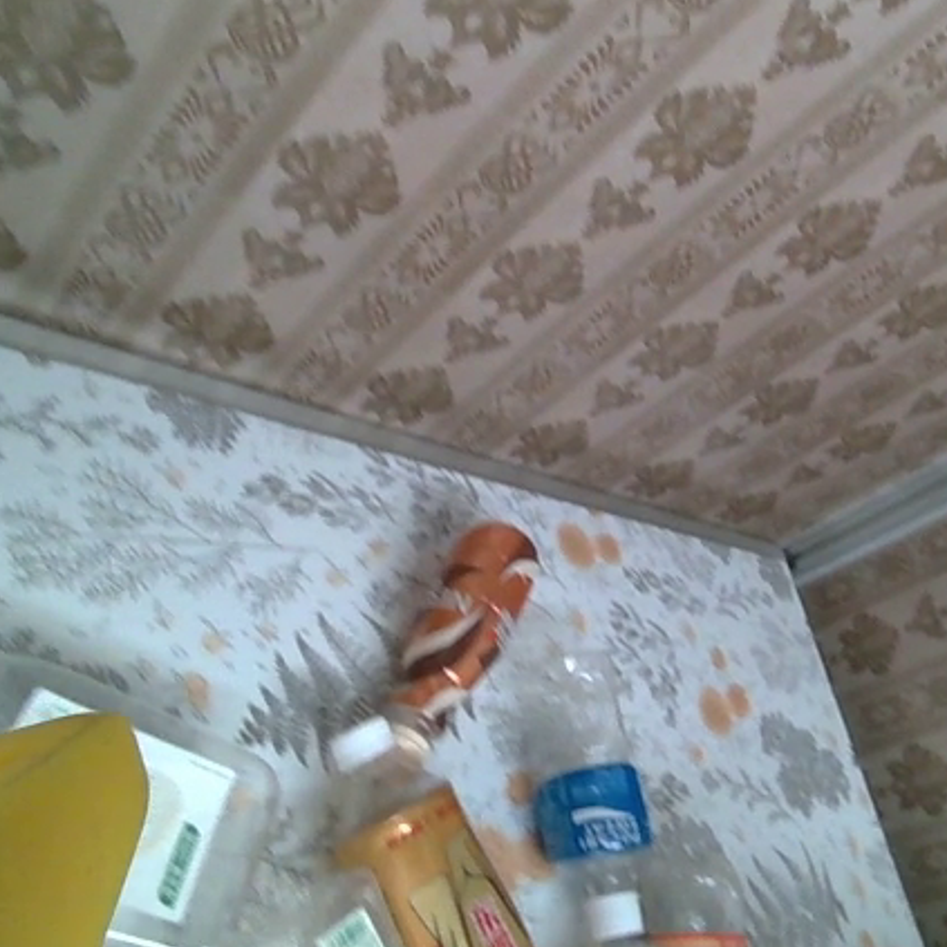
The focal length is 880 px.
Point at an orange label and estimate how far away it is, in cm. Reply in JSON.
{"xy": [448, 901], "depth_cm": 39.4}
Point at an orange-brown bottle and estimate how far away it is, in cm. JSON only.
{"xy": [404, 831], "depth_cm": 39.9}
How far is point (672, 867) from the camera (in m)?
0.594
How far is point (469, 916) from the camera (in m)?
0.396
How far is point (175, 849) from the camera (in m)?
0.337
